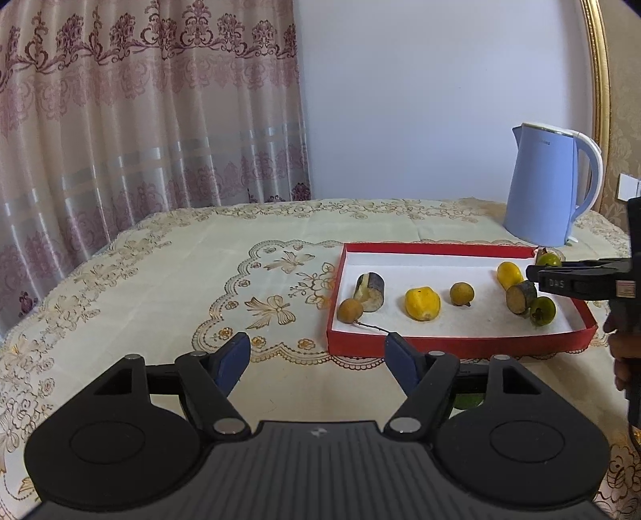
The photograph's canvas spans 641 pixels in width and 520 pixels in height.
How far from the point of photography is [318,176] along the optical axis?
1.430 meters

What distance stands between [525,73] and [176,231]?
1303mm

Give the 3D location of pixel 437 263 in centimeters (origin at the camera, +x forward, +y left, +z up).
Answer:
(41.6, -17.4, 0.5)

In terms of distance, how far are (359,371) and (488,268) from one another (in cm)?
26.9

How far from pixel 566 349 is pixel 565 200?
0.342 meters

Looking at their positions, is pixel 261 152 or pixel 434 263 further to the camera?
pixel 261 152

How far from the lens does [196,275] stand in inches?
17.63

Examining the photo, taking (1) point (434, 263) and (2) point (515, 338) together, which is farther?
(1) point (434, 263)

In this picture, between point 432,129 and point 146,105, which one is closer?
point 146,105

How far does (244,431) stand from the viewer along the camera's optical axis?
0.059 m

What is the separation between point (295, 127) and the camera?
131.8cm

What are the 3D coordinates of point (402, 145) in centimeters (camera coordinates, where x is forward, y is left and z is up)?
(118.7, -36.0, 52.1)

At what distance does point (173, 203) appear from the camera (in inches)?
35.87

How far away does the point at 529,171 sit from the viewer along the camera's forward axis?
0.442 meters

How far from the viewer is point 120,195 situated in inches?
30.90

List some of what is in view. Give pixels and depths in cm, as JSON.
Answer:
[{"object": "patterned curtain", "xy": [140, 107], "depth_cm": 71.2}, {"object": "blue electric kettle", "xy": [545, 187], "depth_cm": 42.7}, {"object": "red-rimmed white tray", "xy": [457, 343], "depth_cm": 25.4}, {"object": "embroidered cream cloth", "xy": [180, 272], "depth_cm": 45.8}]

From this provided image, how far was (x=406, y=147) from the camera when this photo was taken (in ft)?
3.891

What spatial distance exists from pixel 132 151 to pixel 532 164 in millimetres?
1062
